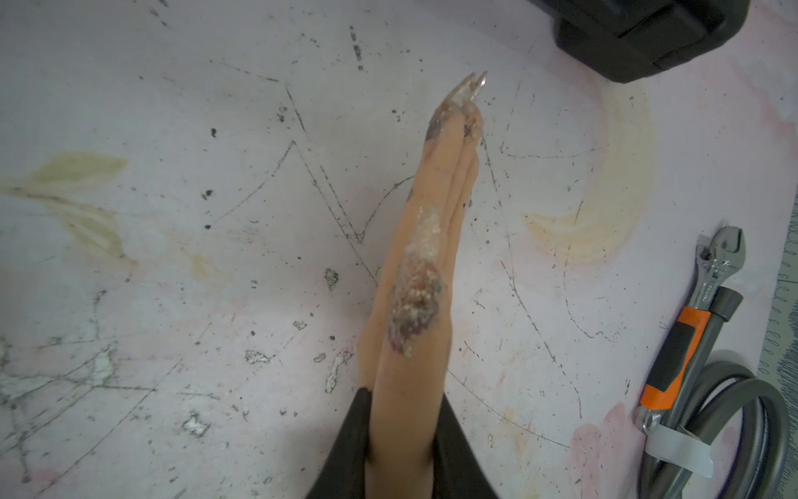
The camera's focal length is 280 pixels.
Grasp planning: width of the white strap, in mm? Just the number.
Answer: 28
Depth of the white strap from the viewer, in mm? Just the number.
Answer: 245
